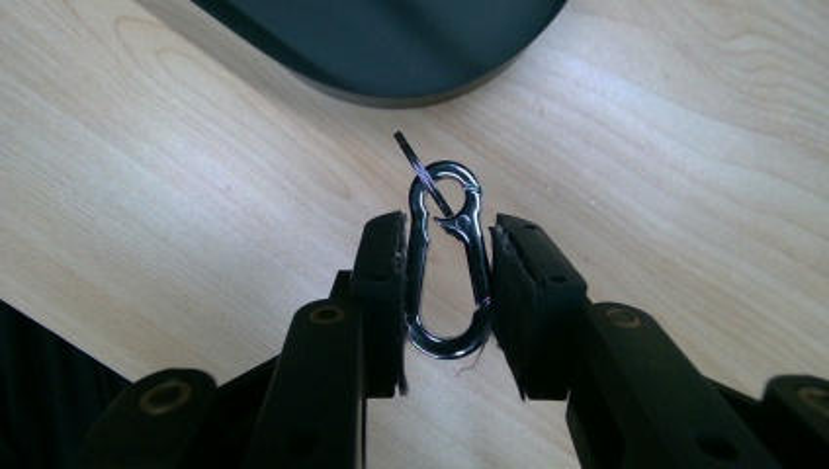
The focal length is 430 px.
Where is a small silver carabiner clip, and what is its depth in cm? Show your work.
Position in the image: (462, 223)
Opposite edges: (410, 248), (484, 243)
Apparent size = sqrt((484 - 410)^2 + (248 - 243)^2) = 74 px
Real size: about 1.9 cm
Depth = focal length * real size / apparent size = 430 * 1.9 / 74 = 11.0 cm
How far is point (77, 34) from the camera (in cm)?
18.3
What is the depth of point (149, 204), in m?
0.19
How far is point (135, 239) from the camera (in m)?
0.20
